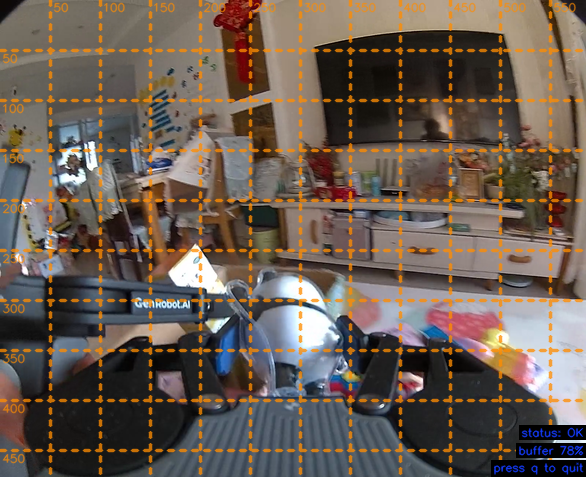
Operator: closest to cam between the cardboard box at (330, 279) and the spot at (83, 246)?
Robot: the cardboard box at (330, 279)
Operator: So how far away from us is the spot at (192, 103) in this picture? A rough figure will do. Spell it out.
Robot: one hundred ninety-nine centimetres
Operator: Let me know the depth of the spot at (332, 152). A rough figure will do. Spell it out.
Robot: one hundred fifty-seven centimetres
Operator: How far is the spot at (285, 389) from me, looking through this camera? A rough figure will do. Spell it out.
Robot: nine centimetres
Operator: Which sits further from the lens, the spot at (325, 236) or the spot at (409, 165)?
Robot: the spot at (325, 236)
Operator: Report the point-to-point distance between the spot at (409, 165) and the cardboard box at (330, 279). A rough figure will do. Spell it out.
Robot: one hundred fourteen centimetres
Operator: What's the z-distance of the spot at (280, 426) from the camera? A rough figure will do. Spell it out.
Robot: five centimetres
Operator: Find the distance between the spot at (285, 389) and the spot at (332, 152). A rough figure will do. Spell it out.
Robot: one hundred sixty-five centimetres
